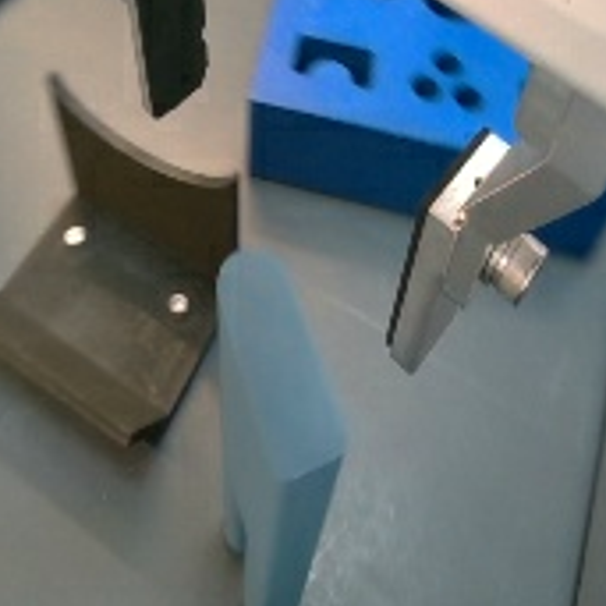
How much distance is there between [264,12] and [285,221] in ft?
0.570

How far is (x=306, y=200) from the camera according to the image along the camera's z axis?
37.1cm

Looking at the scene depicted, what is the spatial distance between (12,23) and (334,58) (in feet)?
0.867

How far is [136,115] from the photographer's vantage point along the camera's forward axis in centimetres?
39.0

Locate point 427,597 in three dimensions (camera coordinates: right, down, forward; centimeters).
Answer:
(5.8, 10.5, 26.7)

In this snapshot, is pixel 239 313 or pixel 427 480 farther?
pixel 427 480

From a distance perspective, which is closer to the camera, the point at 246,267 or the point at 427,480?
the point at 246,267

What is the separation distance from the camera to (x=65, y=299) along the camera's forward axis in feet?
1.014

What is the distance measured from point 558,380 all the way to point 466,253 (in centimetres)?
24.6

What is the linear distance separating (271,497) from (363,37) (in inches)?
11.56

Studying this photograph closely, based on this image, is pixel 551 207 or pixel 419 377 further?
pixel 419 377

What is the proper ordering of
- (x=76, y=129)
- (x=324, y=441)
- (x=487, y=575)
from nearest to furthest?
(x=324, y=441), (x=487, y=575), (x=76, y=129)

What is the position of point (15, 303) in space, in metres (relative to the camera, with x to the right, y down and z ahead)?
(-0.165, 0.000, 0.305)

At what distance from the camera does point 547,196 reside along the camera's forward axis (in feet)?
0.317

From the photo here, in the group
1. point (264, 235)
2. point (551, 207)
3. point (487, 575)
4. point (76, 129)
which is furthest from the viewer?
point (264, 235)

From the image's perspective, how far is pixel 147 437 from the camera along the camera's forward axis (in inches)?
11.24

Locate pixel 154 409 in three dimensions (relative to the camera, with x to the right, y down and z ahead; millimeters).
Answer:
(-78, 42, 283)

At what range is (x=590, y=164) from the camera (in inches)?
3.48

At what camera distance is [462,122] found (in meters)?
0.343

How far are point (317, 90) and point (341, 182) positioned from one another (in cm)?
4.8

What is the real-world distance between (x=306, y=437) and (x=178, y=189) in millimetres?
187

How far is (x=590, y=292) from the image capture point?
0.360 meters

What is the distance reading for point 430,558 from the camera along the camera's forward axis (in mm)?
276
